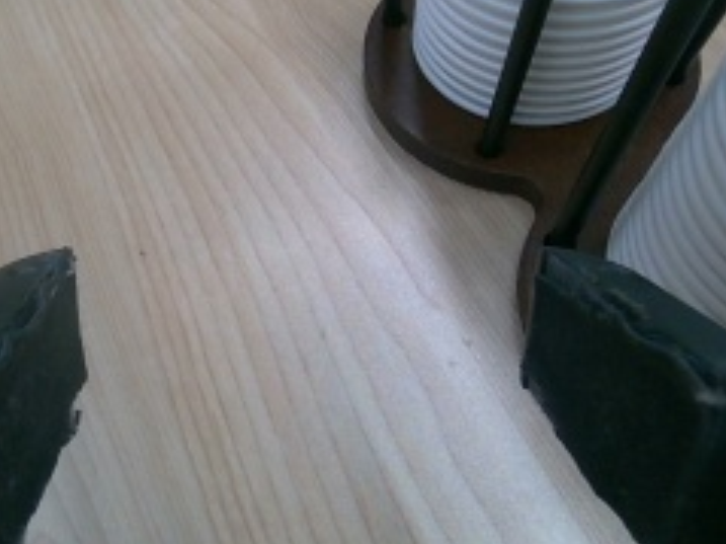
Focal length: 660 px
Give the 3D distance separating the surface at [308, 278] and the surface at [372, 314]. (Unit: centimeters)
2.3
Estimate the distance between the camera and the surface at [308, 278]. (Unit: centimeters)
20.5
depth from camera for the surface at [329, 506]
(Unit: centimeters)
17.5
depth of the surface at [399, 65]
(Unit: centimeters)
23.1
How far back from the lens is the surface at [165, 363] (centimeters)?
19.1
